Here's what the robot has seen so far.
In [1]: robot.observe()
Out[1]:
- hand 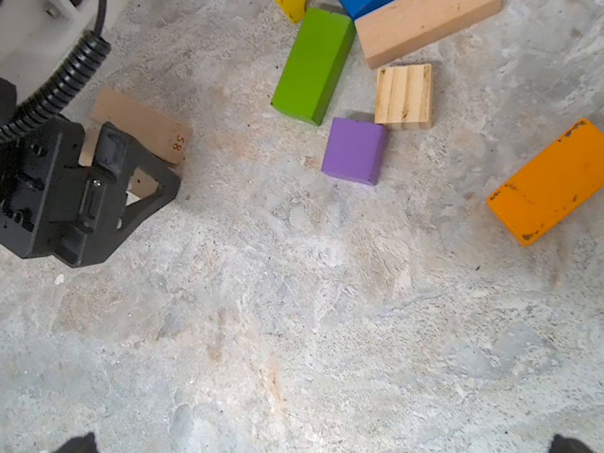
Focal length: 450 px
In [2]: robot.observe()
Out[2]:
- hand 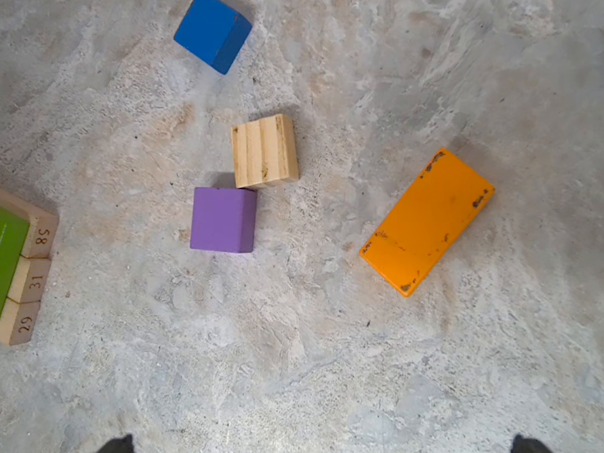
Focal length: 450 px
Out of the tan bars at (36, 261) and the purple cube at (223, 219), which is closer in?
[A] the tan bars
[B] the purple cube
B
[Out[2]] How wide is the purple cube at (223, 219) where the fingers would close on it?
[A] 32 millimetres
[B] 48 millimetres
A
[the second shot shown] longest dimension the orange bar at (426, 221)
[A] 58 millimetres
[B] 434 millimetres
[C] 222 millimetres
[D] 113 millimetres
A
